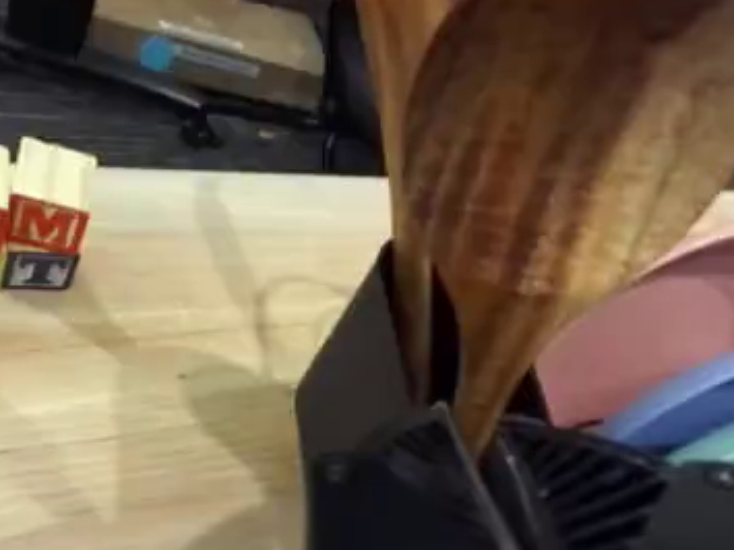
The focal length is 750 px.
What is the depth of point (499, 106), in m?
0.158
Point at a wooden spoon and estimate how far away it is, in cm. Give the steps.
Position in the image: (588, 92)
Opposite edges: (427, 48), (654, 260)
Apparent size = sqrt((654 - 427)^2 + (260 - 48)^2) = 311 px
True size: about 6.7 cm
Distance from the camera = focal length * true size / apparent size = 750 * 6.7 / 311 = 16.2 cm
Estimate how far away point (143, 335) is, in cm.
35.2
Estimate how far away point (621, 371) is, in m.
0.350
